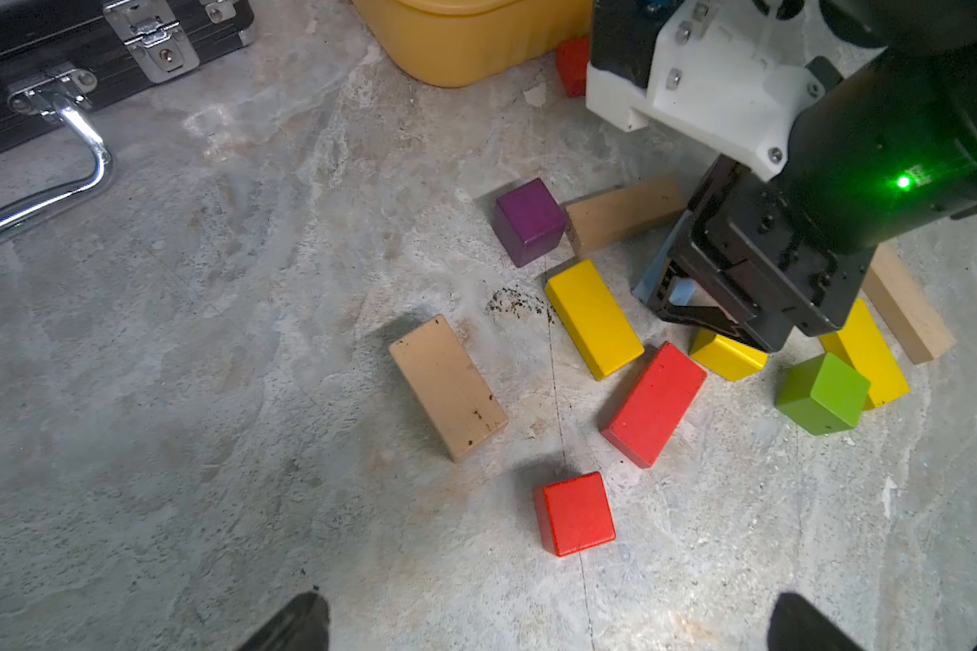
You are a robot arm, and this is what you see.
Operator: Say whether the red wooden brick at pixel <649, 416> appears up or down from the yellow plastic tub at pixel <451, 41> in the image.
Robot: Down.
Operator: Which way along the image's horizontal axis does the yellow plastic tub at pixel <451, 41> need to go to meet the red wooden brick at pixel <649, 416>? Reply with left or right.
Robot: Right.
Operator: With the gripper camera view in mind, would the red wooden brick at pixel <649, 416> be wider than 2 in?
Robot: No.
